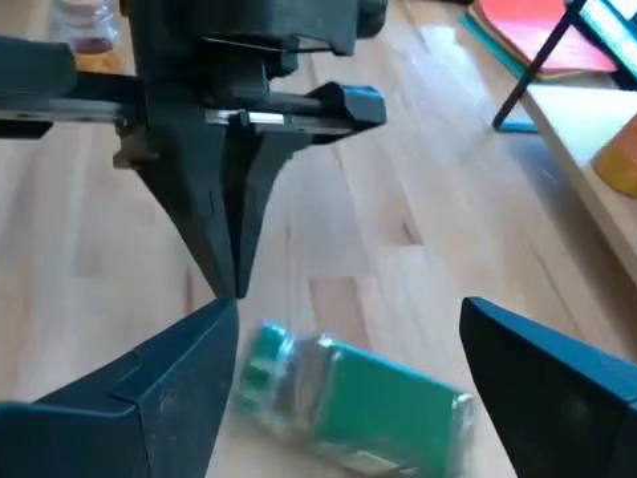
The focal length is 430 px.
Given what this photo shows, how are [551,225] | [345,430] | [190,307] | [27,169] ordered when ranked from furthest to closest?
[551,225] → [27,169] → [190,307] → [345,430]

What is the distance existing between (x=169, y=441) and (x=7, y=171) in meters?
0.260

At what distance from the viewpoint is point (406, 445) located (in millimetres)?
175

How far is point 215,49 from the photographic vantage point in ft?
0.530

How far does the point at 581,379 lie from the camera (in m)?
0.066

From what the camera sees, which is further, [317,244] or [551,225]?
[551,225]

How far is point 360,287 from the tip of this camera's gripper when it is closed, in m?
0.159

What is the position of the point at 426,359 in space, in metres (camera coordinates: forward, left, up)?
(0.250, -0.062, -0.069)

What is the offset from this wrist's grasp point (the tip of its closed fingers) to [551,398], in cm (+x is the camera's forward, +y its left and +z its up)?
(-3.6, -3.0, -0.8)

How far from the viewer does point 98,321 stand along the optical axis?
219mm

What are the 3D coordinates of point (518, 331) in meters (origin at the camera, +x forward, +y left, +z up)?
(0.084, -0.039, -0.018)

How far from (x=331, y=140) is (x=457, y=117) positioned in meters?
0.186

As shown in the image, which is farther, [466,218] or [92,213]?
[466,218]

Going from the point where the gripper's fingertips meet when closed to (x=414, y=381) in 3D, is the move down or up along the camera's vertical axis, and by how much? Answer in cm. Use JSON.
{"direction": "down", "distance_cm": 4.4}

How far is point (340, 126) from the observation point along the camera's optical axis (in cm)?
22.5

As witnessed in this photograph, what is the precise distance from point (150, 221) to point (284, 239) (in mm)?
82

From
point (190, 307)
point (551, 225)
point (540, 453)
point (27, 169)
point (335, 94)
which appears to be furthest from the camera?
point (551, 225)

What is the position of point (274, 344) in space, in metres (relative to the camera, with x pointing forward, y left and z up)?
(0.189, 0.020, -0.046)

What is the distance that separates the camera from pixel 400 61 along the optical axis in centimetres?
42.1

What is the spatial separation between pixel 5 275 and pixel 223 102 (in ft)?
0.507

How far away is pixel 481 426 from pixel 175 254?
19.6 centimetres

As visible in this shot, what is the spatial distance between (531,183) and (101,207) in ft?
1.069

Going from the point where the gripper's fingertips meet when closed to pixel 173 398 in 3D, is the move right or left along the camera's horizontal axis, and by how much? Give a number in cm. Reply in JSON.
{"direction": "left", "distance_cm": 3.2}

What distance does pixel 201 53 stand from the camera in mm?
160

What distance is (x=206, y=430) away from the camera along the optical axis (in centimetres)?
8.4

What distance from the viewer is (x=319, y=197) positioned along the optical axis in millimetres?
300
